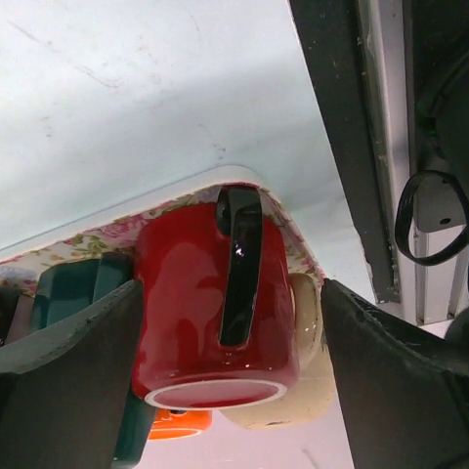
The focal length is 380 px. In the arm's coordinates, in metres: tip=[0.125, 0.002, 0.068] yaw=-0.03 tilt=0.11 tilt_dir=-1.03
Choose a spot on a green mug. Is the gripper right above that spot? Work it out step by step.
Green mug: at (69, 287)
Going straight down, the gripper lands at: (229, 238)
Error right in the picture ≈ -0.097 m
Error up in the picture ≈ -0.071 m
Picture right, in the arm's axes = (cos(yaw), sin(yaw)) = (cos(-0.03), sin(-0.03)) = (1.000, -0.030)
Picture up, in the arm's axes = (-sin(yaw), cos(yaw)) = (0.030, 1.000)
Move = error right × picture right + error up × picture up = -0.097 × (1.000, -0.030) + (-0.071) × (0.030, 1.000) = (-0.099, -0.068) m
New position = tip + move = (0.125, 0.002) + (-0.099, -0.068) = (0.026, -0.066) m
Distance to move = √((-0.099)² + (-0.068)²) = 0.120 m
Lined up (within 0.02 m)? 0.120 ≥ 0.02, so no
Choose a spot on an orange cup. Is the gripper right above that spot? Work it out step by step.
Orange cup: at (173, 424)
Going straight down, the gripper lands at: (229, 238)
Error right in the picture ≈ -0.047 m
Error up in the picture ≈ -0.165 m
Picture right, in the arm's axes = (cos(yaw), sin(yaw)) = (cos(-0.03), sin(-0.03)) = (1.000, -0.030)
Picture up, in the arm's axes = (-sin(yaw), cos(yaw)) = (0.030, 1.000)
Move = error right × picture right + error up × picture up = -0.047 × (1.000, -0.030) + (-0.165) × (0.030, 1.000) = (-0.052, -0.164) m
New position = tip + move = (0.125, 0.002) + (-0.052, -0.164) = (0.073, -0.162) m
Distance to move = √((-0.052)² + (-0.164)²) = 0.172 m
Lined up (within 0.02 m)? 0.172 ≥ 0.02, so no
